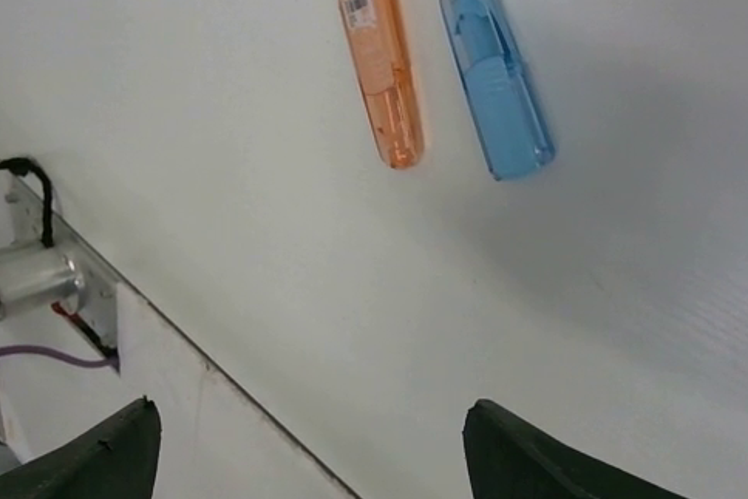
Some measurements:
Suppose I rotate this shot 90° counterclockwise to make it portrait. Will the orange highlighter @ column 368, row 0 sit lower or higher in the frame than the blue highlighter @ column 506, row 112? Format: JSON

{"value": "lower"}

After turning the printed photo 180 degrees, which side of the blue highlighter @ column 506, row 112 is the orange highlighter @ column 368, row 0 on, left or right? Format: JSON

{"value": "right"}

